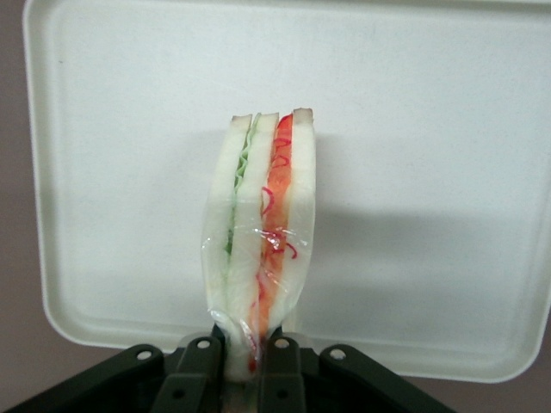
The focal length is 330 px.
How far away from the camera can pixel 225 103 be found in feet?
0.77

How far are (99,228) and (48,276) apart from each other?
0.203 feet

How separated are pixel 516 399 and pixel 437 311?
0.10 metres

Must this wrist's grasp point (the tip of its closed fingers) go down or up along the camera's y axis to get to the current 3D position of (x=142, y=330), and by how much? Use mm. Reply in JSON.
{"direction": "down", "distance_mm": 46}

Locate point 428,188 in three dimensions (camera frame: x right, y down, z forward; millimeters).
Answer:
(108, -16, 238)

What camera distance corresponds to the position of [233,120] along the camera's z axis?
0.17 meters

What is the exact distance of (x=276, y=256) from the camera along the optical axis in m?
0.13

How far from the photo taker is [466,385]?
26.7 centimetres

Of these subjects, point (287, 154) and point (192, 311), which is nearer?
point (287, 154)

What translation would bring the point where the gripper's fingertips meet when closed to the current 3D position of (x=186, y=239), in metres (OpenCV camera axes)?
(-0.058, -0.030, 0.093)

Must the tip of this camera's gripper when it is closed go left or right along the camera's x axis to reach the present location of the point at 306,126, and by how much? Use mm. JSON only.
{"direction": "right", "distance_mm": 26}

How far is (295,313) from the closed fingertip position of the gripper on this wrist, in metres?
0.10

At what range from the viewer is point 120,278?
26.6cm

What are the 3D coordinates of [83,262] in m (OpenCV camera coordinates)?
(-0.156, 0.041, 0.265)

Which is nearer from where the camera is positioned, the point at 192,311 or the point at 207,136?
the point at 207,136

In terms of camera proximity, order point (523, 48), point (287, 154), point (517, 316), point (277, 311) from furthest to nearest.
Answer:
point (517, 316)
point (523, 48)
point (287, 154)
point (277, 311)

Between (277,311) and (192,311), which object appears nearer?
(277,311)

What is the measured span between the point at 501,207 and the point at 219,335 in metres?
0.22

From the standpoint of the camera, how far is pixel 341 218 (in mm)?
245

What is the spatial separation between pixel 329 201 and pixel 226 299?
0.443 feet

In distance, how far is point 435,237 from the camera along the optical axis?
0.24 metres

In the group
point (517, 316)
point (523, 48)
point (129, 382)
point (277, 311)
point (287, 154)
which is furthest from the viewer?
point (517, 316)

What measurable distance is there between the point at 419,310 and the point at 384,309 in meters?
0.03

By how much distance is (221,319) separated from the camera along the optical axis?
0.13m

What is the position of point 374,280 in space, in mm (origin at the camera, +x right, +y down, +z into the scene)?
(73, 52, 252)

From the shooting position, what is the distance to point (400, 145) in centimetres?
23.4

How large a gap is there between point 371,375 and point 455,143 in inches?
7.50
